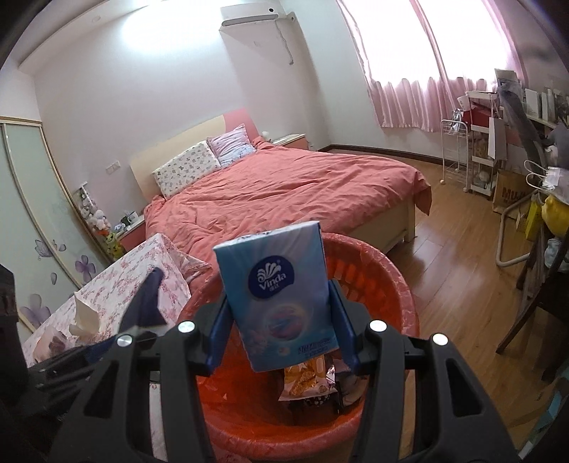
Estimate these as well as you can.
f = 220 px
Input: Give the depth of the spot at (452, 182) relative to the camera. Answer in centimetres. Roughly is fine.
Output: I'd estimate 147cm.
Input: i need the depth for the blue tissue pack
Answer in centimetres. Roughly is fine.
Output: Somewhere near 10cm.
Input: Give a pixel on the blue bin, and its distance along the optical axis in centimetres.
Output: I can't answer that: there isn't a blue bin in the photo.
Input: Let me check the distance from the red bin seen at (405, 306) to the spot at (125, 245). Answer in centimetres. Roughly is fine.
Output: Around 245cm, point to point.
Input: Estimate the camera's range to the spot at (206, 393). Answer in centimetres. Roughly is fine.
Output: I'd estimate 19cm.
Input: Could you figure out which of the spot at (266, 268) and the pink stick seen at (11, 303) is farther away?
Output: The camera can't see the pink stick from here.
